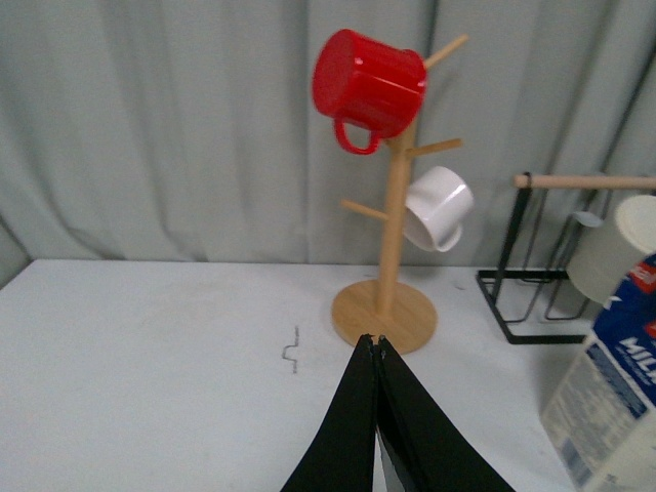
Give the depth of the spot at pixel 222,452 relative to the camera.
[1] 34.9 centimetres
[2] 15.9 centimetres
[1]
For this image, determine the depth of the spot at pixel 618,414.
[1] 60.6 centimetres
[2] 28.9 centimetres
[2]
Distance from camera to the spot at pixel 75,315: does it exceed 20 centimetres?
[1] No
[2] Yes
[2]
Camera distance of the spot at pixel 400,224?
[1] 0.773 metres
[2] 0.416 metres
[2]
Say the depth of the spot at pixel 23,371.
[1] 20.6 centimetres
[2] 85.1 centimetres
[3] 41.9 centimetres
[3]
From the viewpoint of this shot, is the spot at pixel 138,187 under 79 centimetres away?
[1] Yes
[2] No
[1]
